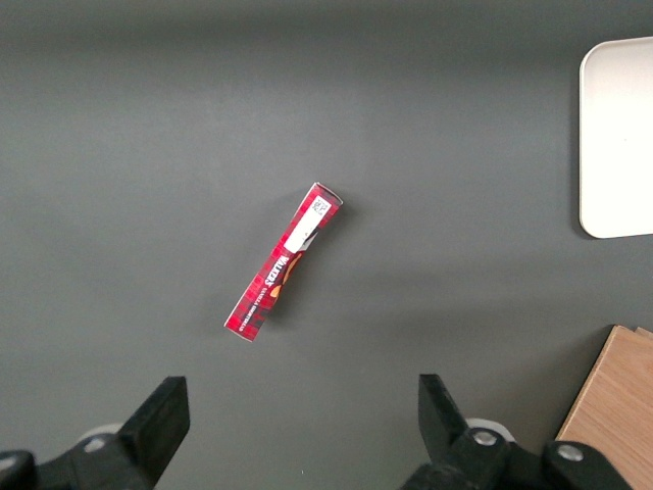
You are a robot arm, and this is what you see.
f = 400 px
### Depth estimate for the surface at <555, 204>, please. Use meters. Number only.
0.556

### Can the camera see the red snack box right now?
yes

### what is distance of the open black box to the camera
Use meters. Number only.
not in frame

